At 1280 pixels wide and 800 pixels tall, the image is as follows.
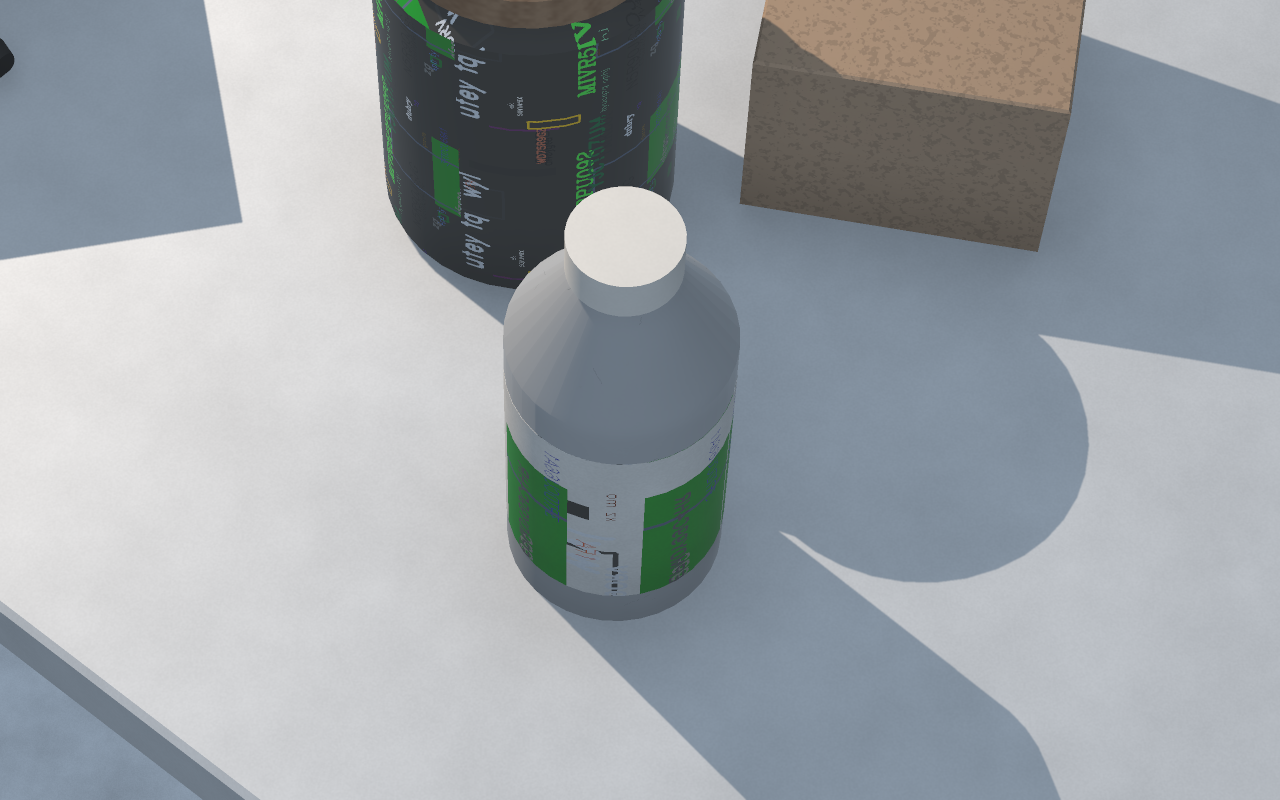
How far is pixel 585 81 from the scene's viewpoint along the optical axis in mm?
823

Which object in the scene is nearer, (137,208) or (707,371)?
(707,371)

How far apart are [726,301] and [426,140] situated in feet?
0.39

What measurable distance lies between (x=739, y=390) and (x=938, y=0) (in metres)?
0.13

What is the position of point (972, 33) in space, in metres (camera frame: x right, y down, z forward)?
(0.096, -0.105, 0.876)

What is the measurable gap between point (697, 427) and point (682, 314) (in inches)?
1.32

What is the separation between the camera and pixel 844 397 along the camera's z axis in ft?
2.93

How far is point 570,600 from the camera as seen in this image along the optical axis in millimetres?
848

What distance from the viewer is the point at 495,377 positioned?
0.89 meters

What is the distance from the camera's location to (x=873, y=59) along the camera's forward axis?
0.87 m

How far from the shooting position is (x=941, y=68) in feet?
2.85

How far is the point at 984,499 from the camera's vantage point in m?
0.88

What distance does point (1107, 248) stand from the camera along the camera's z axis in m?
0.92

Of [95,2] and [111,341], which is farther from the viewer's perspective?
[95,2]

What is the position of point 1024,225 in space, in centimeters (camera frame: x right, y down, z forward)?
(11.5, -5.2, 91.1)

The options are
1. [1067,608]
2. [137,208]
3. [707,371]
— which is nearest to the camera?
[707,371]

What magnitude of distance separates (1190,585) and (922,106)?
0.512 feet

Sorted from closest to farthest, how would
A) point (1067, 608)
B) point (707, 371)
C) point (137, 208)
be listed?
point (707, 371) < point (1067, 608) < point (137, 208)

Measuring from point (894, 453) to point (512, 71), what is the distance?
0.540ft

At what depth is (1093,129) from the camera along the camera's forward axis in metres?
0.95

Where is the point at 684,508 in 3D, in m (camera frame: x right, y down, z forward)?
(0.012, 0.029, 0.810)

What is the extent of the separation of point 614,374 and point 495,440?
129 mm

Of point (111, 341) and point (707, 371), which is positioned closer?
point (707, 371)
